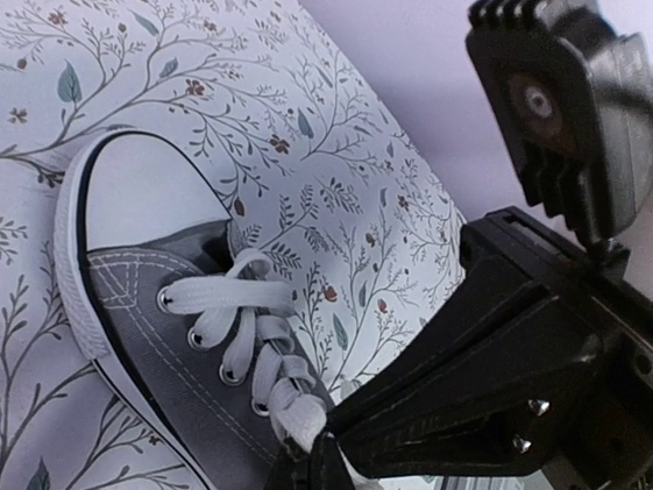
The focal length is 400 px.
Operator: Checking: how far is the shoe at pixel (160,327) from my camera right now in m?
Robot: About 0.118 m.
Operator: what depth is the spot at (143,484) at
Answer in m.
Robot: About 0.123 m.
Operator: Which one's nearer, the spot at (349,6) or the spot at (533,357)?
Robot: The spot at (533,357).
Operator: hey which is further back, the spot at (384,361) or the spot at (203,262)
Robot: The spot at (384,361).
Operator: Depth of the spot at (342,261) from the viewer in m?
Robot: About 0.280 m.
